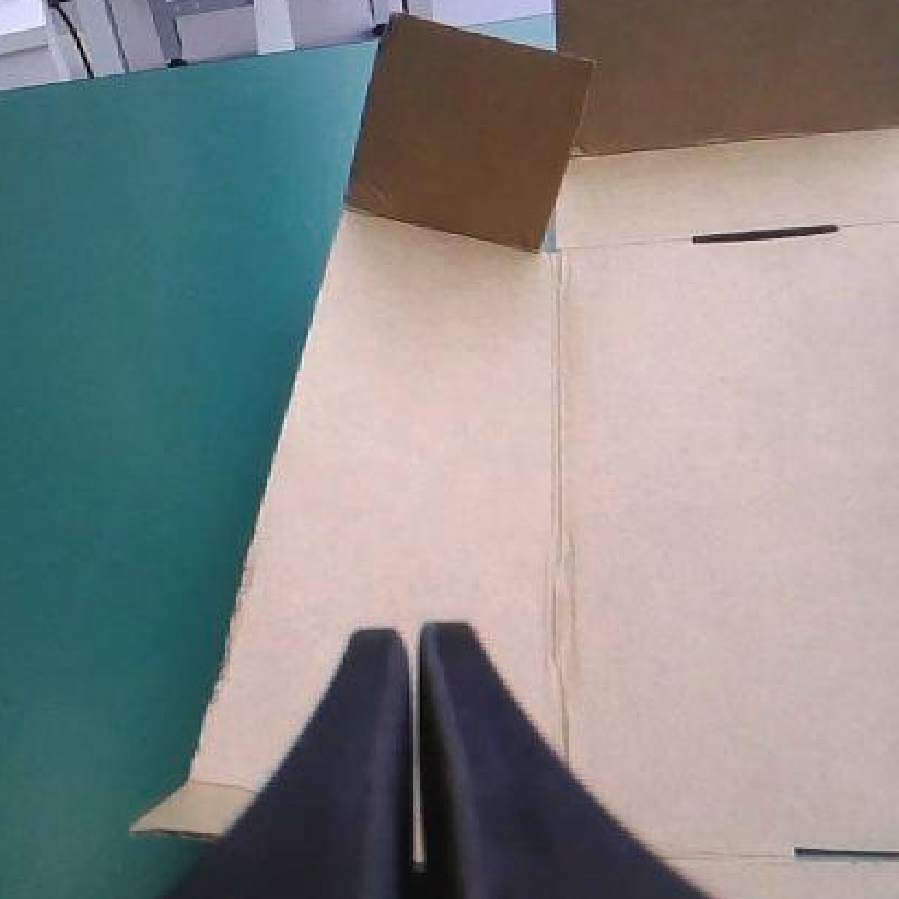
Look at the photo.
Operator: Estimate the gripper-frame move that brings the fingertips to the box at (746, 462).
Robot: right: 12.2 centimeters, then down: 7.7 centimeters, then forward: 24.9 centimeters
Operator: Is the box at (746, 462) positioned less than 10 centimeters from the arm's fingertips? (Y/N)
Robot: N
